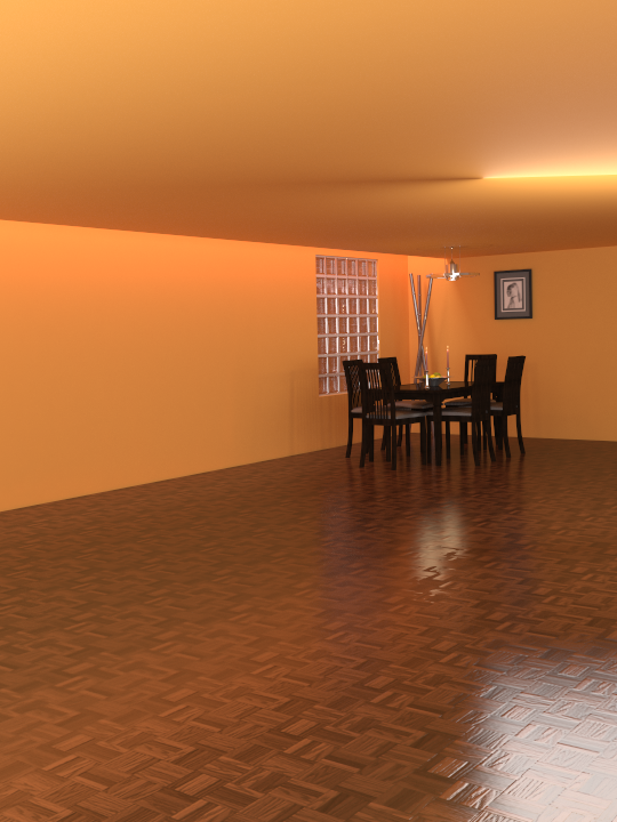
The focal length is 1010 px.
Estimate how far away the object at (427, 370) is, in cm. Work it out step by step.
Opposite edges: (426, 347), (428, 388)
Physical size ~ 32.5 cm
Apparent size = sqrt((428 - 426)**2 + (388 - 347)**2) = 41 px
Distance from the camera = focal length * physical size / apparent size = 1010 * 32.5 / 41 = 800.6 cm
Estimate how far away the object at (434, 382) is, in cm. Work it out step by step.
Opposite edges: (413, 383), (451, 383)
Physical size ~ 30.6 cm
Apparent size = 451 - 413 = 38 px
Distance from the camera = focal length * physical size / apparent size = 1010 * 30.6 / 38 = 813.3 cm
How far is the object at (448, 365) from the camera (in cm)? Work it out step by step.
Opposite edges: (447, 346), (448, 382)
Physical size ~ 29.6 cm
Apparent size = sqrt((448 - 447)**2 + (382 - 346)**2) = 36 px
Distance from the camera = focal length * physical size / apparent size = 1010 * 29.6 / 36 = 830.4 cm
